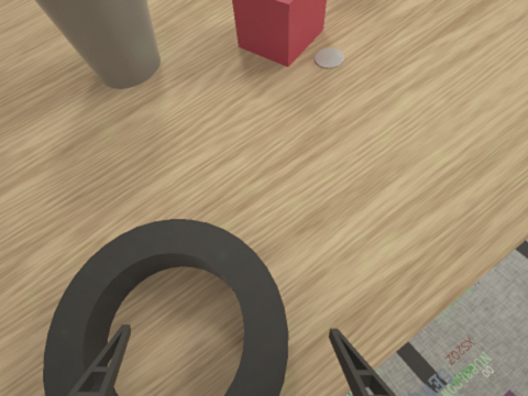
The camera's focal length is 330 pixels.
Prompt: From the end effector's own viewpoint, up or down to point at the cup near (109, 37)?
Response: up

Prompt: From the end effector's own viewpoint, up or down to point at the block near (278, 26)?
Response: up

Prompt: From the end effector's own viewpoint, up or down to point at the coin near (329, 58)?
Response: up

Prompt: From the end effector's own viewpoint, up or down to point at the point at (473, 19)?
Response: up

